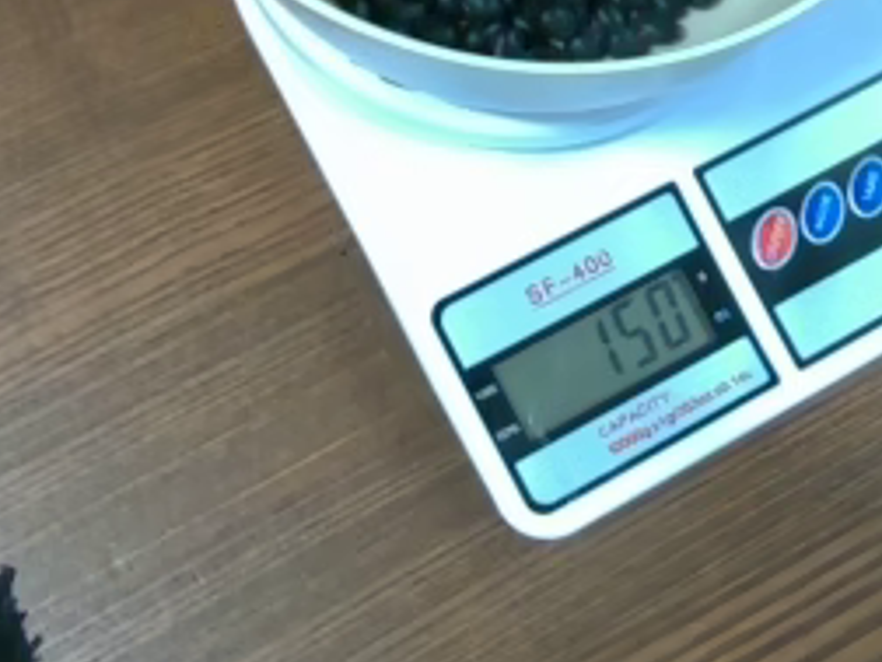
### Before the grasp: does the display at x=645, y=331 fit within a 3.8 cm grip aperture?
yes

### Find the distance between the display at x=645, y=331 and the camera. Use cm.
27.4

### How long is the display at x=645, y=331 in reality, in cm?
5.0

### Distance, the display at x=645, y=331 to the scale at x=656, y=264, in cm?
1.6

### From this vantage point, how far off is the scale at x=656, y=264, in cm?
27.6

